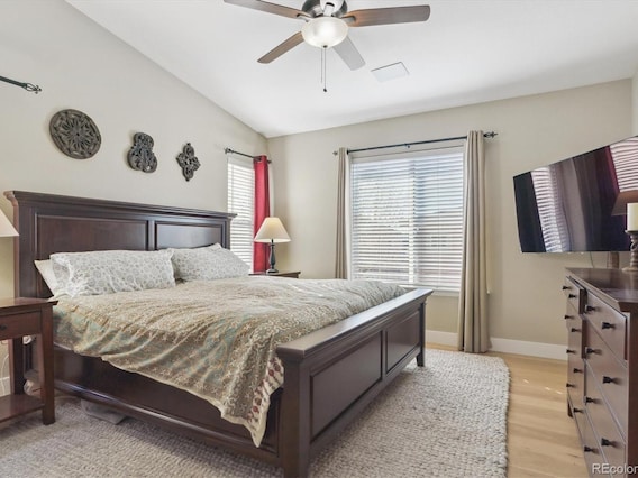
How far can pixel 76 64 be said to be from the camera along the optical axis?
3.18 m

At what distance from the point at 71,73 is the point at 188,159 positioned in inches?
53.5

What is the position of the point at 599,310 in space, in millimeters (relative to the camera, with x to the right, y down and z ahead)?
(1142, 291, 1594)

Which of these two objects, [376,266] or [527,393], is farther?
[376,266]

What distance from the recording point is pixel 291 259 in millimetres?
5329

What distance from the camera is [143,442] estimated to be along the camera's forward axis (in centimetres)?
212

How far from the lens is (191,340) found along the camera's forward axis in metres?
1.85

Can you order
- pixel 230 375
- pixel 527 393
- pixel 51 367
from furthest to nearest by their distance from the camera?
1. pixel 527 393
2. pixel 51 367
3. pixel 230 375

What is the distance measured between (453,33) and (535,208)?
1.75 m

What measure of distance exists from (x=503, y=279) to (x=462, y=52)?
2.28 meters

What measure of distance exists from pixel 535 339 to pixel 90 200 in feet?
14.3

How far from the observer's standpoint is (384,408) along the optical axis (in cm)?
259

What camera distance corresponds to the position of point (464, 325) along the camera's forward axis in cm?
404

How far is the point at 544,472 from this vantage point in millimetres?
1937

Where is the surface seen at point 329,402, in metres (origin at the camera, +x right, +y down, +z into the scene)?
(0.05, 0.83, 1.93)

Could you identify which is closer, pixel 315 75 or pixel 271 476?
pixel 271 476

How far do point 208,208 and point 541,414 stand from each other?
12.4 feet

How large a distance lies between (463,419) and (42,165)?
11.8 ft

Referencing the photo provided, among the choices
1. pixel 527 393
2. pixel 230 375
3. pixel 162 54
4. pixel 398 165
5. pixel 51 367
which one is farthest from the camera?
pixel 398 165

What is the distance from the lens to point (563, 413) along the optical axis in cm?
260

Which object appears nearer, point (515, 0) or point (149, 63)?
point (515, 0)

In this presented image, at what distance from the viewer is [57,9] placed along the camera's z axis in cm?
305

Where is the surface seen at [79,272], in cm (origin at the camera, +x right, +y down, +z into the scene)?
(-172, 24, 266)
